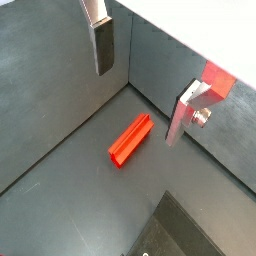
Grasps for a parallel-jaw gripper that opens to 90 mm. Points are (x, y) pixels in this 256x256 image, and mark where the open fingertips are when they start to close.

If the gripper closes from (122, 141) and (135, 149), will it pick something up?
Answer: No

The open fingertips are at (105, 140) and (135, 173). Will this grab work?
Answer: Yes

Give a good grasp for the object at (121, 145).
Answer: [[122, 131], [142, 152]]

